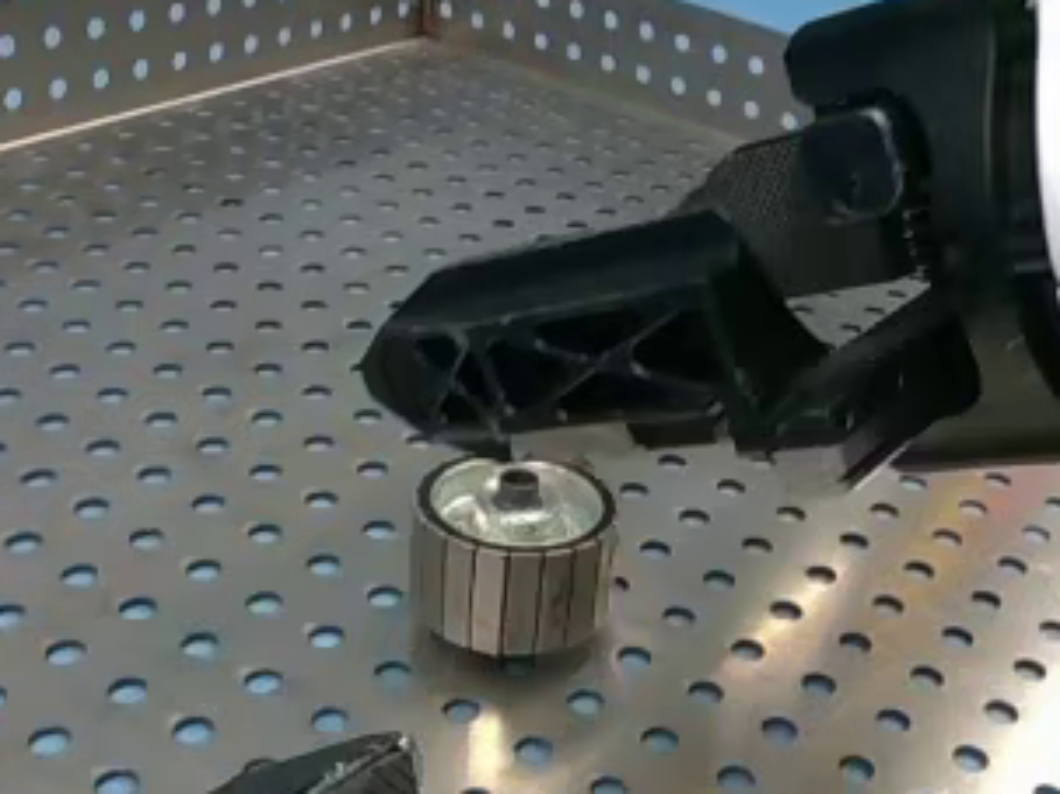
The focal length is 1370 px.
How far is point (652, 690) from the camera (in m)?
0.24
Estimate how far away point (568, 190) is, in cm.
42.6
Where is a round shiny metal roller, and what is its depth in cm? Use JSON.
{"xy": [512, 536], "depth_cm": 23.2}
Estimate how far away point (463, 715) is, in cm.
23.5
